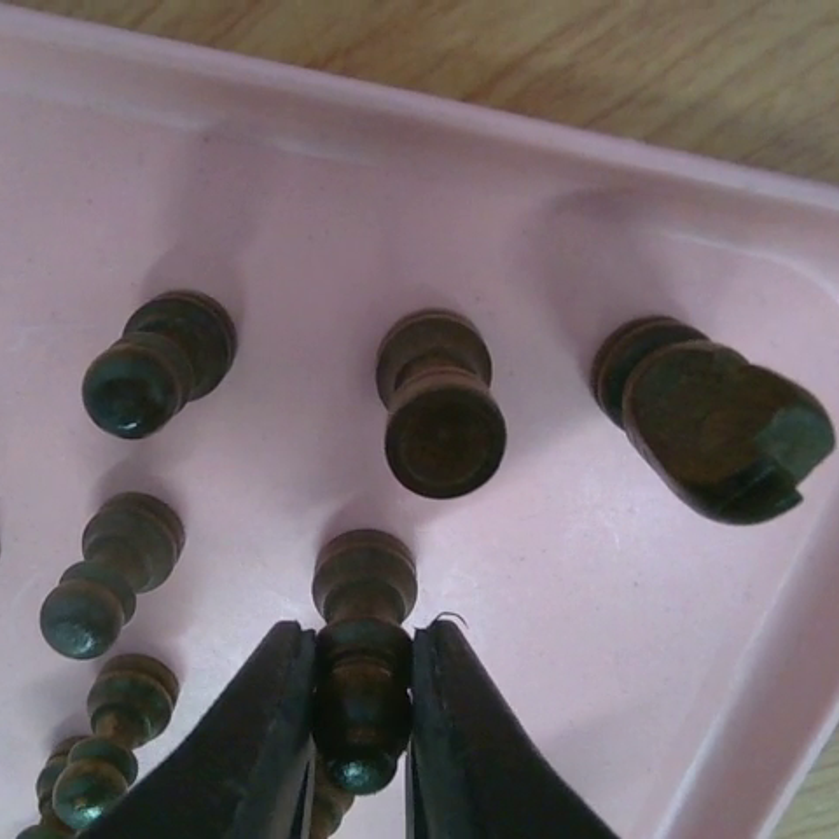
How far does the camera sit from the dark pawn located at (175, 350) (cm)? Reply in plain English.
Approximately 8.4cm.
Jaw opening for the dark pawn located at (175, 350) (cm)? Reply in plain English.
About 1.2cm.
